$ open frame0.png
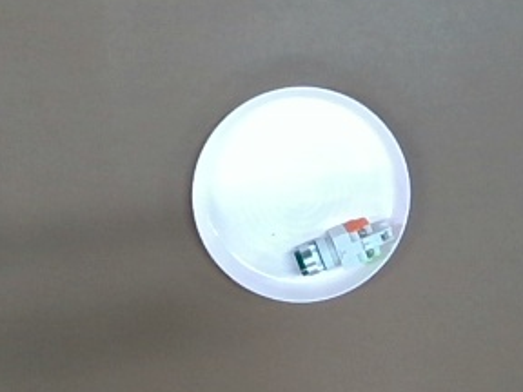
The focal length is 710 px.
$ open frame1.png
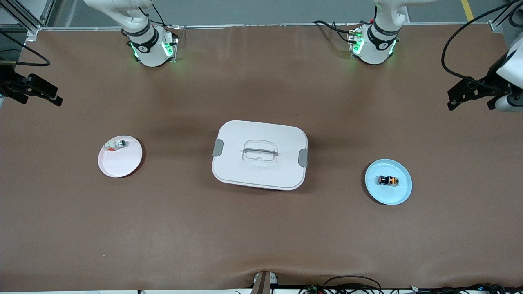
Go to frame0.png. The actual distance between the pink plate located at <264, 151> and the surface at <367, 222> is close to 10.8 centimeters.
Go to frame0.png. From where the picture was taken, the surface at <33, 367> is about 63.5 centimeters away.
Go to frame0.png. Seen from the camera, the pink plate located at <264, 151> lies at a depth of 60.7 centimeters.
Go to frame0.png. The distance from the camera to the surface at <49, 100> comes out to 60.4 centimeters.
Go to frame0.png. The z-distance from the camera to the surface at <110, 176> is 61.3 centimeters.
